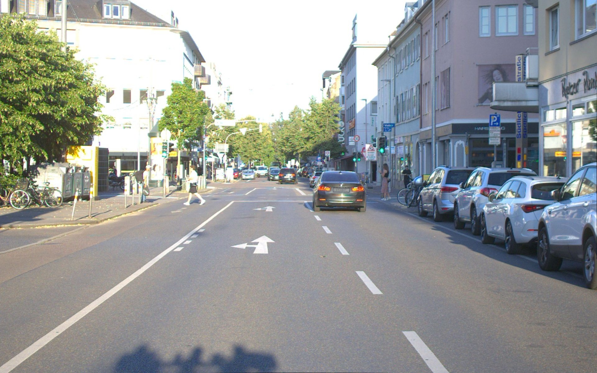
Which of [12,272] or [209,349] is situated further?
[12,272]

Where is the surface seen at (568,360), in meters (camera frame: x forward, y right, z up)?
(8.54, 2.18, -1.41)

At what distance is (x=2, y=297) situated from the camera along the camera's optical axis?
1292cm

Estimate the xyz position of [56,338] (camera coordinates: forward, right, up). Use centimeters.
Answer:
(945, -213, -138)

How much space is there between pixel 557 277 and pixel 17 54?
28209 millimetres

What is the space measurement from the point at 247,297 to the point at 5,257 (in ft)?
27.1

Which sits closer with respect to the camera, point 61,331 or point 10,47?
point 61,331

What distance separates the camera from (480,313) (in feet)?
37.2

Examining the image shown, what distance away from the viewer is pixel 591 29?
3273 centimetres

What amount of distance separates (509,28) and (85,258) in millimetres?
40421

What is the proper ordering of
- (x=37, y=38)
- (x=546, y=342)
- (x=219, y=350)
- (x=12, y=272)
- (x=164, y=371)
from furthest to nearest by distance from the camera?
(x=37, y=38) → (x=12, y=272) → (x=546, y=342) → (x=219, y=350) → (x=164, y=371)

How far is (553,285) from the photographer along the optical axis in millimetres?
14340

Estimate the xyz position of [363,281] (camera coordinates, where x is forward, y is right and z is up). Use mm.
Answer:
(14359, 904, -1326)

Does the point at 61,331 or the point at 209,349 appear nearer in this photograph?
the point at 209,349

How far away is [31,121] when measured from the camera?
123 ft

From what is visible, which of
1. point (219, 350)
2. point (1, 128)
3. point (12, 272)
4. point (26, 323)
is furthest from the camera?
point (1, 128)

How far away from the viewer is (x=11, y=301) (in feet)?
41.1

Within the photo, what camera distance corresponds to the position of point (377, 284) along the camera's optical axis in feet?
45.8

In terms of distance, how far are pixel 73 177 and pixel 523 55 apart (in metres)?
24.7

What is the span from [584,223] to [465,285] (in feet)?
6.40

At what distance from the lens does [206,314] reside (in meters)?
11.0

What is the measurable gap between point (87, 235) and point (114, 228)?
2.40 metres

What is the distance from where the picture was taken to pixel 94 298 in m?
12.5
